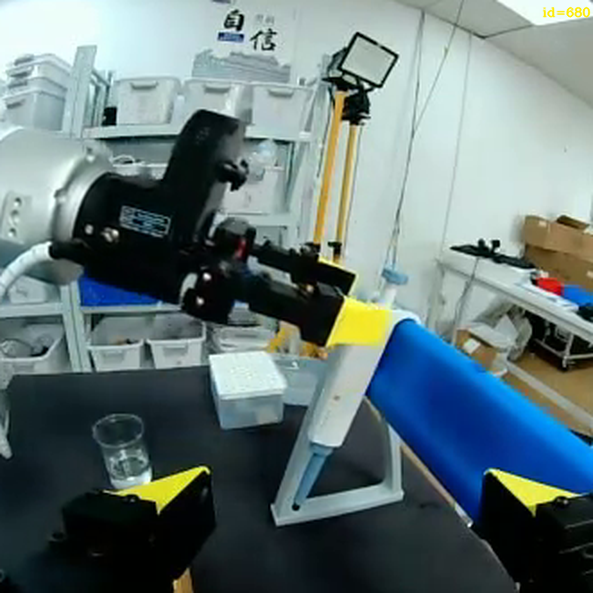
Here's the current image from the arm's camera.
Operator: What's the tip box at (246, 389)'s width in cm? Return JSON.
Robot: {"result_cm": 11.4}
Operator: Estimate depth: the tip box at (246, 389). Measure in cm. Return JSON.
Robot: {"result_cm": 54.0}
